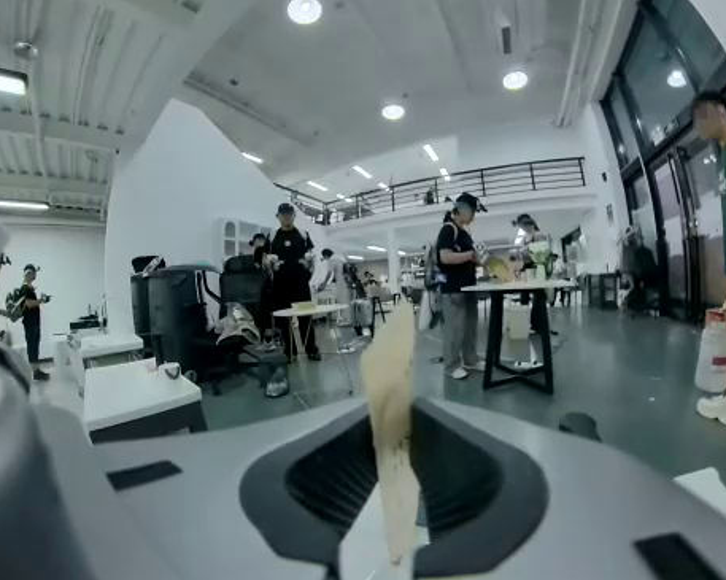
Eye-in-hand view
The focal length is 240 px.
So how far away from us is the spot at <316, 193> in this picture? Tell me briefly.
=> From where the picture was taken, the spot at <316, 193> is about 353.9 in away.
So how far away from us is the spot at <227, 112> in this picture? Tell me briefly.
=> From where the picture was taken, the spot at <227, 112> is about 220.3 in away.
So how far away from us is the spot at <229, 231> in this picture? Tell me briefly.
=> From where the picture was taken, the spot at <229, 231> is about 135.1 in away.
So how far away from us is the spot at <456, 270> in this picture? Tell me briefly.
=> From where the picture was taken, the spot at <456, 270> is about 67.9 in away.
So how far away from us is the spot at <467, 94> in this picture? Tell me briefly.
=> From where the picture was taken, the spot at <467, 94> is about 177.1 in away.
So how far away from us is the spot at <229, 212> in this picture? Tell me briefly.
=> From where the picture was taken, the spot at <229, 212> is about 139.7 in away.
